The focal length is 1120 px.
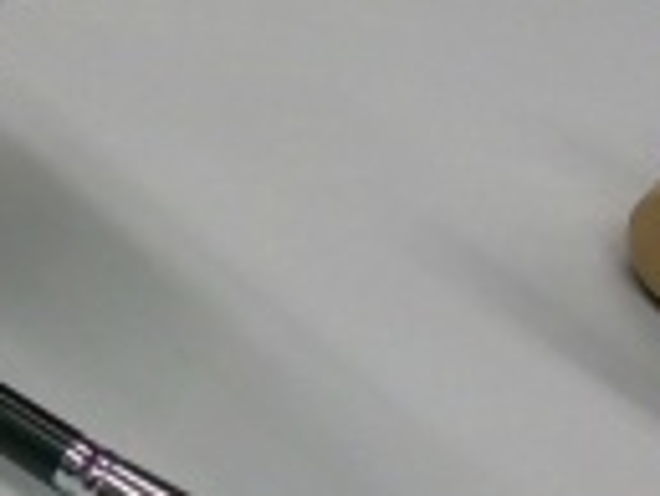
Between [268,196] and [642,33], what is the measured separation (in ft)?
0.651

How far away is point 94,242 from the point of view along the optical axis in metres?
0.286

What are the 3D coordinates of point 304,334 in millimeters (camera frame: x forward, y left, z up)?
(279, 7, -21)

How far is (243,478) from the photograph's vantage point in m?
0.239

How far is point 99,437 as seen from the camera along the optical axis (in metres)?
0.237

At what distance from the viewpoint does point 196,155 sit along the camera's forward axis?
1.073 ft

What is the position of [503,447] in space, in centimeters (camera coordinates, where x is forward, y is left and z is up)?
(26.6, -3.8, -4.5)

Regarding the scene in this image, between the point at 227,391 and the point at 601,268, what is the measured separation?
12.2 centimetres

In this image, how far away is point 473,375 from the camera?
0.283 metres

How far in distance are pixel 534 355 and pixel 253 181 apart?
0.297 ft

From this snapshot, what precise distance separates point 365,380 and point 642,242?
0.095 m

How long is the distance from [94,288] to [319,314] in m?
0.057

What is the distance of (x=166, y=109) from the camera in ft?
1.124

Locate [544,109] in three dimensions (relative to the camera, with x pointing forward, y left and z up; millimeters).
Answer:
(392, -68, 45)

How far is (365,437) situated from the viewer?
0.845ft

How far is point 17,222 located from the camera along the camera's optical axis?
0.936 ft

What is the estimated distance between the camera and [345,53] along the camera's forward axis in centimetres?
39.5
